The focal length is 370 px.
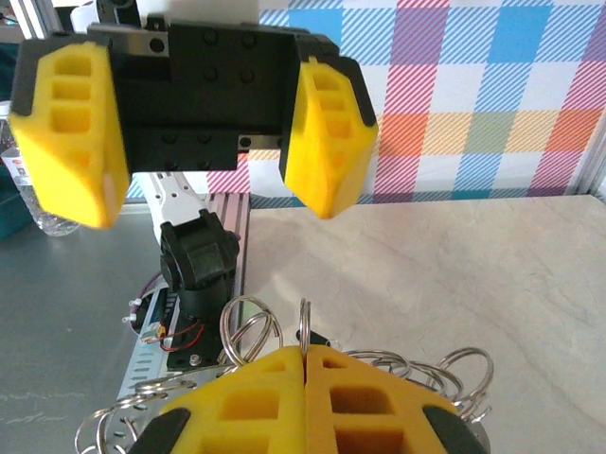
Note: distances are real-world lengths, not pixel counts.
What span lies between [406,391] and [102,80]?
0.12 metres

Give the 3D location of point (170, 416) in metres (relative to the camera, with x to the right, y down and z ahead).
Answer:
(-0.022, 0.032, 0.062)

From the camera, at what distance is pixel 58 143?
10.2cm

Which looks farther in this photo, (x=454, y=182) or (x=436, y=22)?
(x=454, y=182)

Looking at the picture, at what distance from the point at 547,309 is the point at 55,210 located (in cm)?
59.7

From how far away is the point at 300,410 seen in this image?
0.208ft

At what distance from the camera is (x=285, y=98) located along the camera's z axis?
6.75 inches

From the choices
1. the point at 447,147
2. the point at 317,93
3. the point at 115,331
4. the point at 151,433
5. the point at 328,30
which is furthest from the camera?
the point at 447,147

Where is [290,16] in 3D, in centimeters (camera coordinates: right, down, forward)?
(-1.3, -33.9, 59.1)

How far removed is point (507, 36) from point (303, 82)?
0.66 metres

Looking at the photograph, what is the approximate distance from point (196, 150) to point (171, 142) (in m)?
0.01

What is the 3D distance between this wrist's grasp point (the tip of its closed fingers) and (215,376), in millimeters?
384

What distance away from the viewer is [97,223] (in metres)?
0.10

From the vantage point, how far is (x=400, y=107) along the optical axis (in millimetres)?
692

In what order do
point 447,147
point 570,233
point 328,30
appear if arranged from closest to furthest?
point 328,30 < point 570,233 < point 447,147

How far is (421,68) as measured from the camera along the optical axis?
2.140 feet

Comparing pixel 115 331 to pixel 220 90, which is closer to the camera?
pixel 220 90

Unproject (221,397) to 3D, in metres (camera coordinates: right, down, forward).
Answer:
(-0.014, 0.031, 0.069)

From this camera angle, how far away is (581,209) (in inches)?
28.52

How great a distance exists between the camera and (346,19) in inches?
23.55

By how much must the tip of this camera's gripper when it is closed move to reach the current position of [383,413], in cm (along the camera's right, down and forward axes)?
(1.4, 0.0, -2.3)

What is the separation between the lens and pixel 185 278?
413mm

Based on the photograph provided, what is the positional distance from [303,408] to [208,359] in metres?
0.42

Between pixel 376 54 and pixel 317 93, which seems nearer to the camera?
pixel 317 93

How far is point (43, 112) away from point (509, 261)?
0.65 metres

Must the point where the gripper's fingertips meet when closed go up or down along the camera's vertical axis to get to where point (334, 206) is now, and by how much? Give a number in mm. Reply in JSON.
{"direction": "up", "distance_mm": 42}

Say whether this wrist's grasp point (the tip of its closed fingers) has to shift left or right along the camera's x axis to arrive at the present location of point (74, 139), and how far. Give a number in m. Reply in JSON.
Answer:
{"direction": "left", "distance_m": 0.064}
